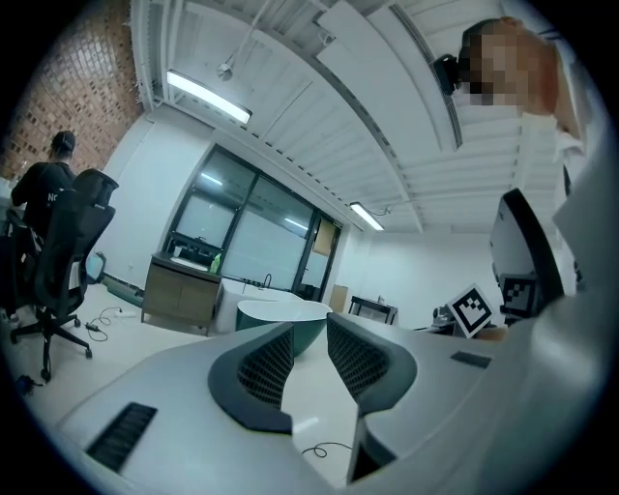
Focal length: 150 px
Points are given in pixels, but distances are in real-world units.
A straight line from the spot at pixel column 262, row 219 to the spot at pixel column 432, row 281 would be 378 cm long.
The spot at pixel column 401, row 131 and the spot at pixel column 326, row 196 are 202 cm apart.
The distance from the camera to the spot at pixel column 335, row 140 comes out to 177 cm.
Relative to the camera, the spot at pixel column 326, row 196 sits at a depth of 306 cm.
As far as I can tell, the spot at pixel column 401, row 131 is 114 cm from the camera.
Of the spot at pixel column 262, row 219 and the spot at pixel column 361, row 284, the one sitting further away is the spot at pixel column 361, row 284.
